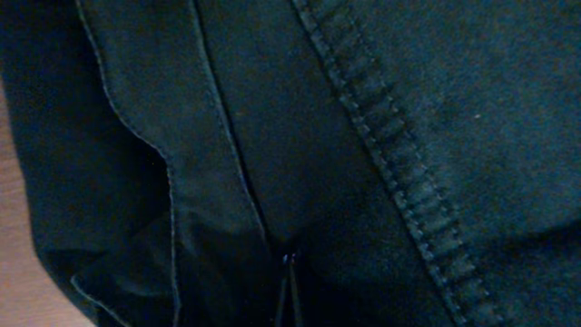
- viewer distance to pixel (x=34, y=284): 23cm
